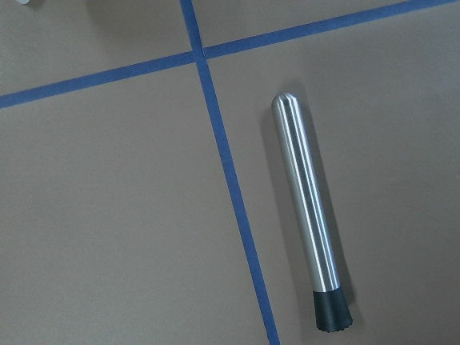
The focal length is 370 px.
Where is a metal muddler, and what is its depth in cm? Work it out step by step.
Position in the image: (331, 308)
Edge pixels: (278, 95), (336, 330)
Size in pixels = sqrt((336 - 278)^2 + (330 - 95)^2) = 242 px
Physical size ≈ 20.7 cm
Distance from the camera = focal length * physical size / size in pixels = 370 * 20.7 / 242 = 31.6 cm
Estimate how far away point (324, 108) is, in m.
0.33
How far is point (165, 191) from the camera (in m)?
0.33
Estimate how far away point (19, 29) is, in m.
0.31
